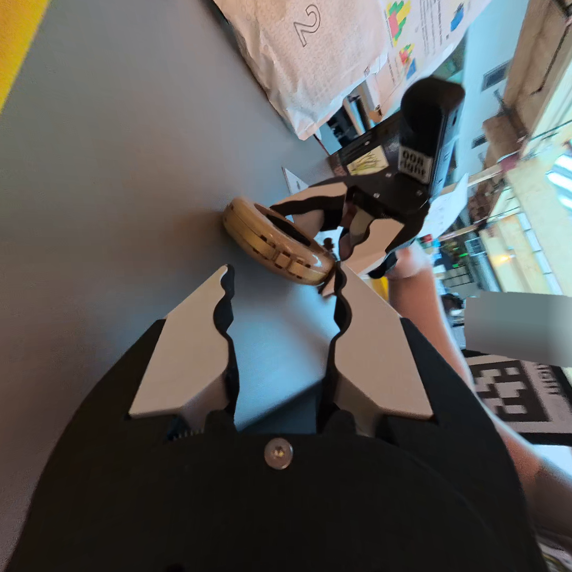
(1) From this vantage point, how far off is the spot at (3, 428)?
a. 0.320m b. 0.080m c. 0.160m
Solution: b
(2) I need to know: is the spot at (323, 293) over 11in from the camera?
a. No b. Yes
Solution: a
